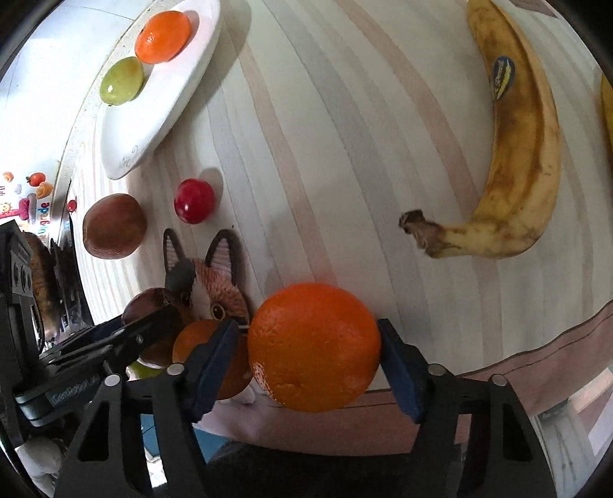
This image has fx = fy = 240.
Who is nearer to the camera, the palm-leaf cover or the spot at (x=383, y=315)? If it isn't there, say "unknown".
unknown
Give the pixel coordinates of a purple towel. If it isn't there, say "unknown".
unknown
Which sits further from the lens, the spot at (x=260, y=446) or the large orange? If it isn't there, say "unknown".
Out of the large orange and the spot at (x=260, y=446), the one further from the camera is the spot at (x=260, y=446).
